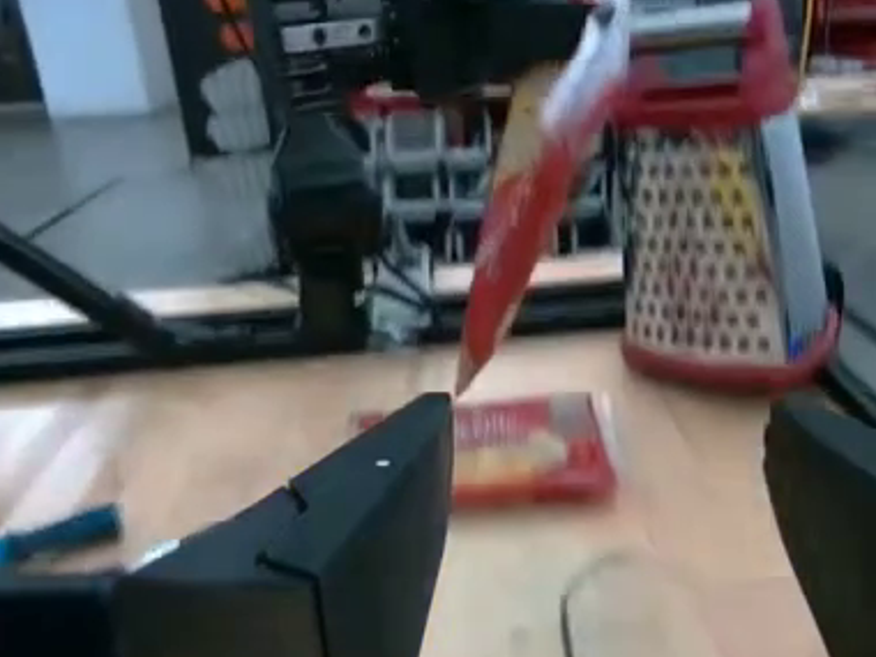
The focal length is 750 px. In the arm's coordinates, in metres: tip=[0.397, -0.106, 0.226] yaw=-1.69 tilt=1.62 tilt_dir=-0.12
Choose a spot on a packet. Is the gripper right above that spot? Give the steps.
Packet: pixel (531, 199)
Spot straight below the gripper: below the image
Offset right in the image ≈ -0.011 m
Offset up in the image ≈ 0.143 m
Image right, in the arm's axes = (cos(yaw), sin(yaw)) = (cos(-1.69), sin(-1.69)) = (-0.119, -0.993)
Image up, in the arm's axes = (-sin(yaw), cos(yaw)) = (0.993, -0.119)
Move = offset right × image right + offset up × image up = -0.011 × (-0.119, -0.993) + 0.143 × (0.993, -0.119) = (0.143, -0.006) m
Goal = tip + move = (0.397, -0.106) + (0.143, -0.006) = (0.540, -0.112) m
Distance to move = √(0.143² + (-0.006)²) = 0.143 m
Lined up (within 0.02 m)? 0.143 ≥ 0.02, so no
